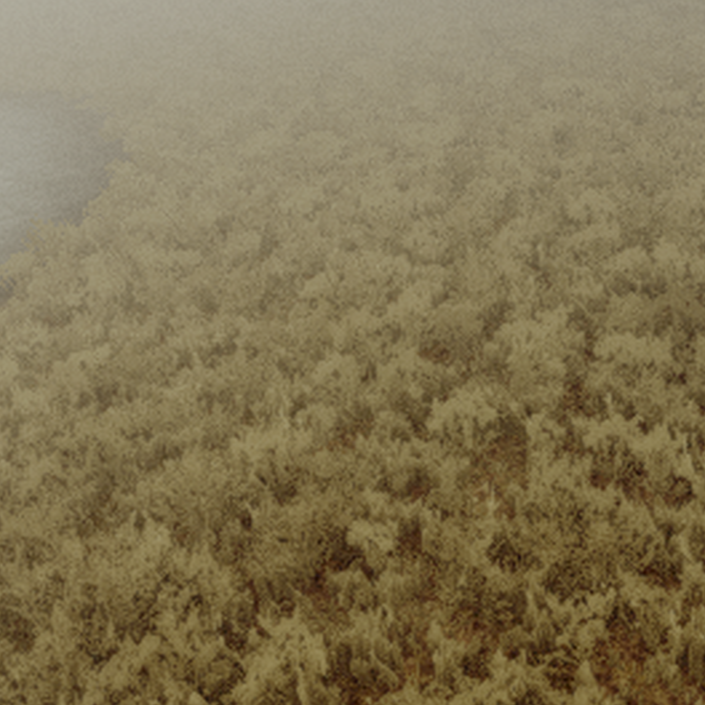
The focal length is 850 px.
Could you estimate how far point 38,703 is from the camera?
580 cm

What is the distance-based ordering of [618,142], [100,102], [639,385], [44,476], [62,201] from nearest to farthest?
[639,385]
[44,476]
[618,142]
[62,201]
[100,102]

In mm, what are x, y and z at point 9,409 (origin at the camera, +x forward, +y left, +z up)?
(9027, 3457, -493)

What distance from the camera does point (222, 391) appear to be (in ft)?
28.1

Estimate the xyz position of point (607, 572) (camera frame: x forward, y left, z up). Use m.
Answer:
(6.04, -1.71, -1.40)

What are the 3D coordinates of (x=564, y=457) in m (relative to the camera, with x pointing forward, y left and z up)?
(6.61, -1.59, -0.73)

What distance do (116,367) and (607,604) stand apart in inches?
201

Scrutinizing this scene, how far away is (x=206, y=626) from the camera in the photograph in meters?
5.77

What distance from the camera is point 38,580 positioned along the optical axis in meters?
6.37

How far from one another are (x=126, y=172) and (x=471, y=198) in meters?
6.39

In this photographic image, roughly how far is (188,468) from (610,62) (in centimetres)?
1351

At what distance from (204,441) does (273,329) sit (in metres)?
1.48

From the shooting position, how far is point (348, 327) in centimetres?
881

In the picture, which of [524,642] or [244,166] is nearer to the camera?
[524,642]

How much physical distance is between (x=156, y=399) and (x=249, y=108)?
1017 cm

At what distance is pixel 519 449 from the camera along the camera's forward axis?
7514mm

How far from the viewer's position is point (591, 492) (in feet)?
20.9

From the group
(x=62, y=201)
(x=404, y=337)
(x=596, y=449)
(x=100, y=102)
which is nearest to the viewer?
(x=596, y=449)

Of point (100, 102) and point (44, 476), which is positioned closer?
point (44, 476)

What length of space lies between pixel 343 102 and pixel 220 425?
955 centimetres

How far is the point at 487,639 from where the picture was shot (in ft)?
19.5

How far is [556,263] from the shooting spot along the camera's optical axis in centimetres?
954

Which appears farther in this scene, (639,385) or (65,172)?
(65,172)
